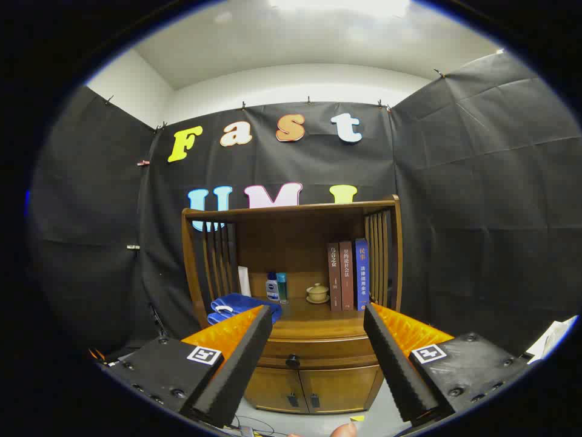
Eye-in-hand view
**How far apart, point to point, are the folded blue cloth @ <239, 304> and the dark round knob @ <293, 361>? Round it. Write numbers in words.**
Twenty-six centimetres.

**How far apart, point to point, are pixel <205, 155> and pixel <473, 298>? Round it. Write numbers in words.**
One hundred eighty-five centimetres.

**How far apart, point to point, are pixel <165, 213> and the countertop @ <315, 325>? Round it. Write numbers in words.**
One hundred twenty-three centimetres.

**How far apart, point to point, are pixel <341, 243> and pixel <404, 268>? Round it. Write numbers in words.**
Seventy-one centimetres.

**How far apart, point to point, are pixel <474, 230> and pixel <390, 145>? Round it. Write numbers in words.**
Eighty-nine centimetres.

**Tell me how far into the scene the countertop @ <315, 325> sits, measured from the camera. Round it. Write numbers in words.**
Fifty centimetres.

